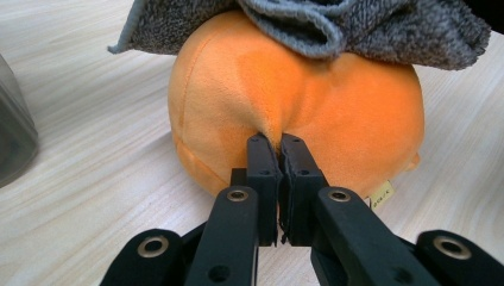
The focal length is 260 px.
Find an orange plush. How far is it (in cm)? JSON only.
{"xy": [249, 88], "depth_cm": 9.1}
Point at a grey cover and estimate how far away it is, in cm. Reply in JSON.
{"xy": [429, 32], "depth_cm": 9.2}
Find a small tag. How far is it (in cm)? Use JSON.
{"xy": [378, 198], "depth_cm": 16.9}
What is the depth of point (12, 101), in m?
0.150
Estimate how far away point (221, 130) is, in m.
0.098
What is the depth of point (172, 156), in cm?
17.9
